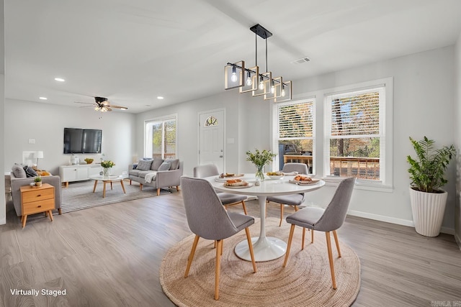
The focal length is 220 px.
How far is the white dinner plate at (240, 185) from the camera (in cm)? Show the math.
Opposite edges: (223, 184), (254, 184)
Physical span ≈ 28.3 cm
Span in pixels = 254 − 223 = 31 px
Depth = focal length × physical span ÷ span in pixels = 220 × 28.3 ÷ 31 = 200.8 cm
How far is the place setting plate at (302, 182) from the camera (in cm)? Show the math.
Opposite edges: (288, 182), (318, 182)
Physical span ≈ 28.9 cm
Span in pixels = 318 − 288 = 30 px
Depth = focal length × physical span ÷ span in pixels = 220 × 28.9 ÷ 30 = 211.9 cm
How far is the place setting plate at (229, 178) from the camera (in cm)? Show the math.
Opposite edges: (214, 179), (243, 177)
Physical span ≈ 34.1 cm
Span in pixels = √((243 − 214)² + (179 − 177)²) = 29 px
Depth = focal length × physical span ÷ span in pixels = 220 × 34.1 ÷ 29 = 258.7 cm
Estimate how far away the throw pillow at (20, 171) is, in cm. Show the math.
Opposite edges: (11, 172), (25, 172)
Physical span ≈ 24.1 cm
Span in pixels = 25 − 11 = 14 px
Depth = focal length × physical span ÷ span in pixels = 220 × 24.1 ÷ 14 = 378.7 cm
